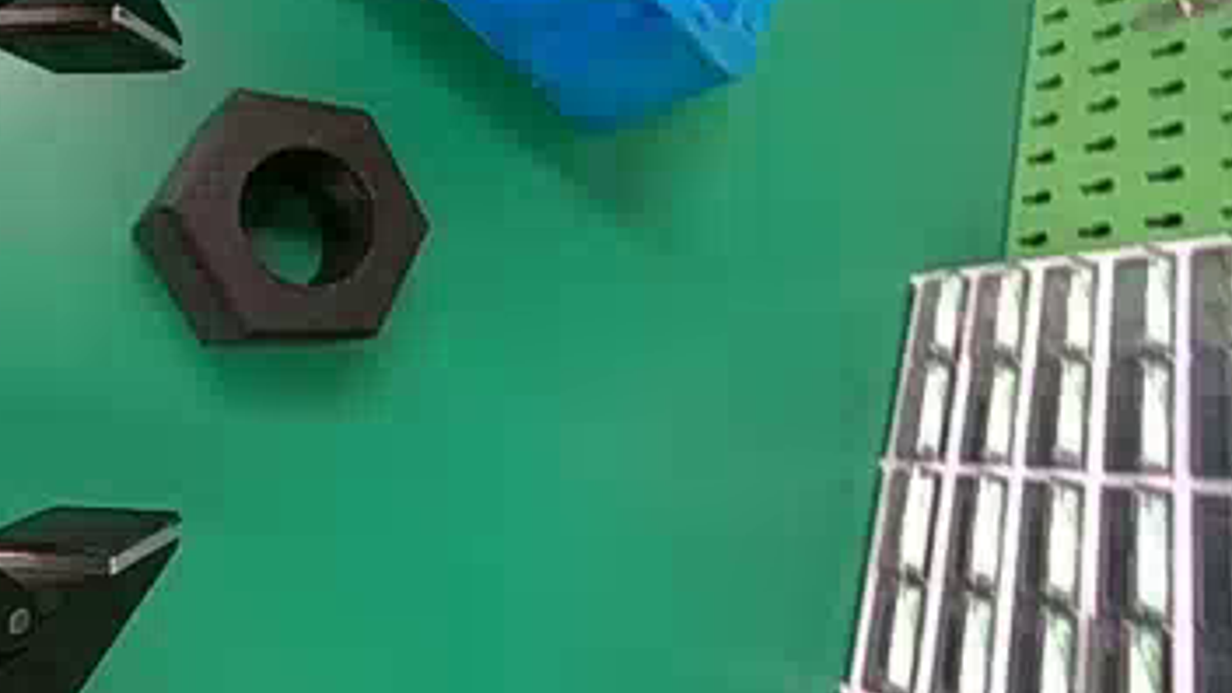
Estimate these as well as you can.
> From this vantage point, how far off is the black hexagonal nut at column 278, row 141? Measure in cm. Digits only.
26
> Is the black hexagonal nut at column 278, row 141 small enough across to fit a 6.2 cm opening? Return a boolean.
false
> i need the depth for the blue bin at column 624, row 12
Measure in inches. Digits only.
13
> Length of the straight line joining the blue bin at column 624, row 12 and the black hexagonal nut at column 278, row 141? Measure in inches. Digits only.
6
